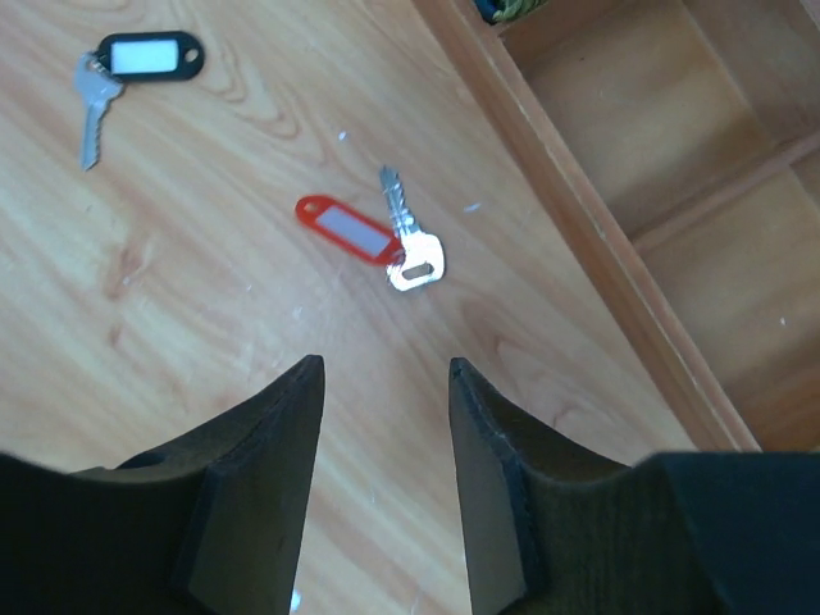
Operator: If this image were displayed normally, would the silver key @ (98,89) show up on the right or left half?
Robot: left
Operator: If you cut the photo in half but wanted to keep the silver key @ (98,89), which half would you keep, left or right?
Robot: left
